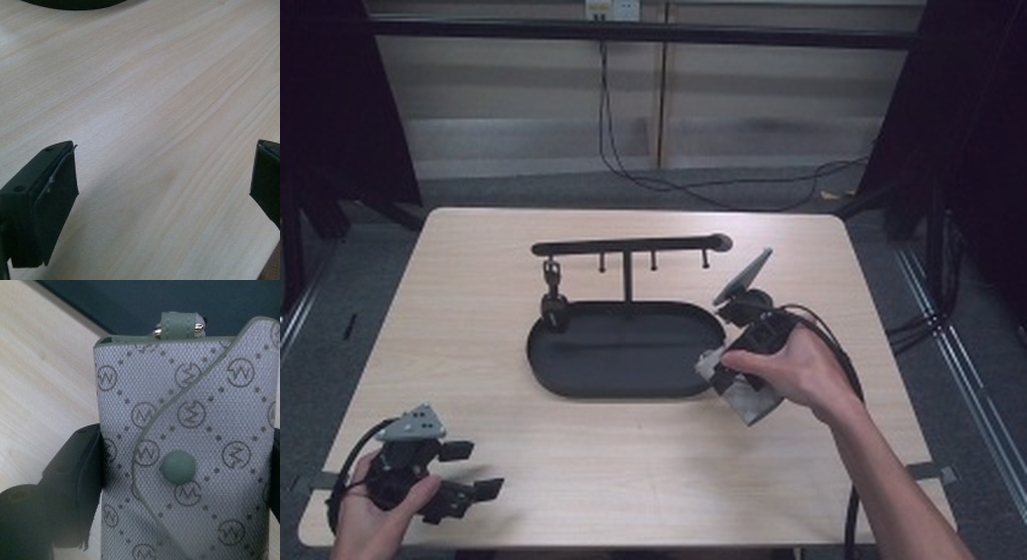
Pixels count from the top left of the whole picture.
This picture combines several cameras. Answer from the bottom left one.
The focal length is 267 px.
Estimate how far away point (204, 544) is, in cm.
8.2
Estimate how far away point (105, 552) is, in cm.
8.9
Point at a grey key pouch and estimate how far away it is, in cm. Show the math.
Position in the image: (183, 463)
Edge pixels: (104, 443), (271, 443)
Apparent size = 271 - 104 = 167 px
True size ≈ 5.1 cm
Distance from the camera = focal length × true size / apparent size = 267 × 5.1 / 167 = 8.2 cm
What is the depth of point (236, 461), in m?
0.08
